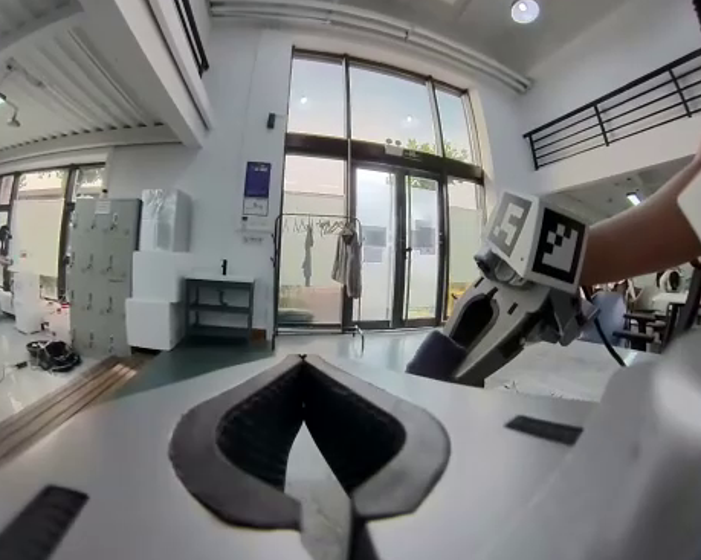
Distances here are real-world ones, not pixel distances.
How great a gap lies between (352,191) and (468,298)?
9.507 feet

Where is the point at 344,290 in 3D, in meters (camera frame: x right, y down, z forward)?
(-0.076, 0.140, 3.003)

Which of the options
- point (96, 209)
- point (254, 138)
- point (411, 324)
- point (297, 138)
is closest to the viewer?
point (96, 209)

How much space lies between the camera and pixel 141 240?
1660 millimetres

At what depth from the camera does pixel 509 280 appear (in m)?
0.204

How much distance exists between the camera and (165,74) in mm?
939

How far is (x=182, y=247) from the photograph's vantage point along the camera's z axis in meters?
1.961

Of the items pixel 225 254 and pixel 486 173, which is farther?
pixel 486 173

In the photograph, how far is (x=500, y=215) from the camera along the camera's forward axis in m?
0.209

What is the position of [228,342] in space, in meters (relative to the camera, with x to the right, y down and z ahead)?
(-1.275, 0.713, 2.247)

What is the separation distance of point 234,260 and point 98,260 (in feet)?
4.847

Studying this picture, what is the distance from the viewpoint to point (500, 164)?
343.9cm

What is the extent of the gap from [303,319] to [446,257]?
2.284m

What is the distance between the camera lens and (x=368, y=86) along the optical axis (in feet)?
9.377

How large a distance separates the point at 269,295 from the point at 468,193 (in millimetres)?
3464

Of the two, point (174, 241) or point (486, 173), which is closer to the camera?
point (174, 241)

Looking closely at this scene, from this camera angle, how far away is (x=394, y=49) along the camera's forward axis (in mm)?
2649

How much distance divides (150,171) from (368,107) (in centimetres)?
313.3

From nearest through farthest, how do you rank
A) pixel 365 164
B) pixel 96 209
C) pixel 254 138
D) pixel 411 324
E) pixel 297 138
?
pixel 96 209 < pixel 254 138 < pixel 297 138 < pixel 365 164 < pixel 411 324

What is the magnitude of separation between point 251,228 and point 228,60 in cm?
241.9

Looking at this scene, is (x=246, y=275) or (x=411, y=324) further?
(x=411, y=324)

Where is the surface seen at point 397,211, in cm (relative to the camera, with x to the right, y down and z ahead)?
(68.7, -95.0, 319.4)

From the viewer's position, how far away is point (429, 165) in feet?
10.686
